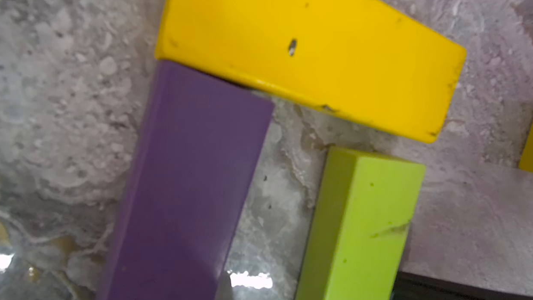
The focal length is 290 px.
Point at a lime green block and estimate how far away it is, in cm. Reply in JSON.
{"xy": [370, 187], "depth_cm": 8.9}
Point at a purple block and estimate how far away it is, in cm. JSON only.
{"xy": [206, 119], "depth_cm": 6.7}
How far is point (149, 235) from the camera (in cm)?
6.8
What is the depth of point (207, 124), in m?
0.067
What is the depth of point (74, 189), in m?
0.075
